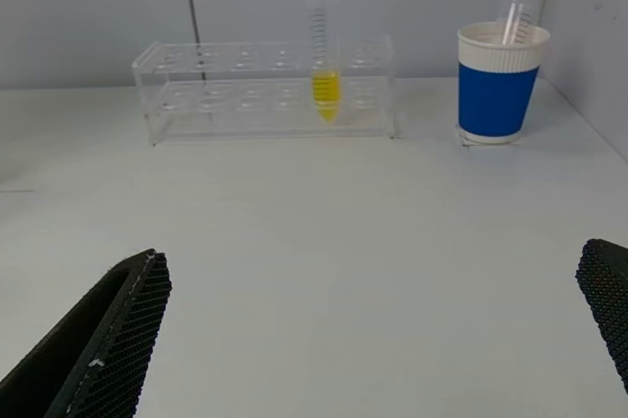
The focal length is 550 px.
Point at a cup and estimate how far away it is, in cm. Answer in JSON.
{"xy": [497, 65], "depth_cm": 45.1}
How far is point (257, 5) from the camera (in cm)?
62.5
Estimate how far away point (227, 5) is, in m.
0.624
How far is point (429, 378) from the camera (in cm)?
27.7
